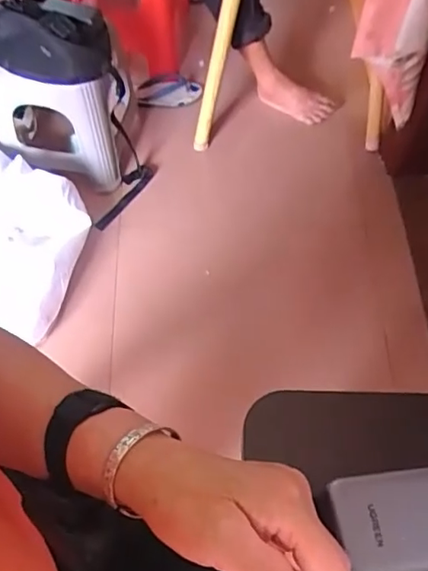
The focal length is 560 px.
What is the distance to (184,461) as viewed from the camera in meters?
0.293

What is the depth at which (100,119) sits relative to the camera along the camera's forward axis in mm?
1287

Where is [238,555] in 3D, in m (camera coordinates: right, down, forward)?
(0.012, 0.124, 0.248)

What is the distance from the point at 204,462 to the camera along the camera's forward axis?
0.292m

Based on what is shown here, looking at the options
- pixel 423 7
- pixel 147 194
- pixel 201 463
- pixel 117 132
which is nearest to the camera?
pixel 201 463

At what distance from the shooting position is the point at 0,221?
4.013 feet

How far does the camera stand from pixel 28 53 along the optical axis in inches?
45.95

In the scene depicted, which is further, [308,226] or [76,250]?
[308,226]

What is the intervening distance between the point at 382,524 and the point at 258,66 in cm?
140.0

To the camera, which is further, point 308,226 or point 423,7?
point 308,226

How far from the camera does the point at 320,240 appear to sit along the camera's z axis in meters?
1.586

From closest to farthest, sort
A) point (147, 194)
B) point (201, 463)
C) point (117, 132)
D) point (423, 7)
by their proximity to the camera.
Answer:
point (201, 463), point (423, 7), point (117, 132), point (147, 194)

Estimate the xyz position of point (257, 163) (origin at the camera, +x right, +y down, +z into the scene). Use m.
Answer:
(0.121, -0.338, 1.618)

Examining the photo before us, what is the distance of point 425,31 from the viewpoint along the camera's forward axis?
1.178 metres

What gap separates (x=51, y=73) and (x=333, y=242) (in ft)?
2.750

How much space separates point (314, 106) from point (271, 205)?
28.9 centimetres

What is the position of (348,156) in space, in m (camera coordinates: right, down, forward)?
(0.367, -0.350, 1.602)

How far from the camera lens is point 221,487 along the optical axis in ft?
0.893

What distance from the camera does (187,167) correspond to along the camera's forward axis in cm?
157.6

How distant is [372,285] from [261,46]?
0.666 meters

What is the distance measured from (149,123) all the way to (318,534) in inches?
53.65

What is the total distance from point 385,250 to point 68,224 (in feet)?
2.780

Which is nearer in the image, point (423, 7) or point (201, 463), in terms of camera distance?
point (201, 463)
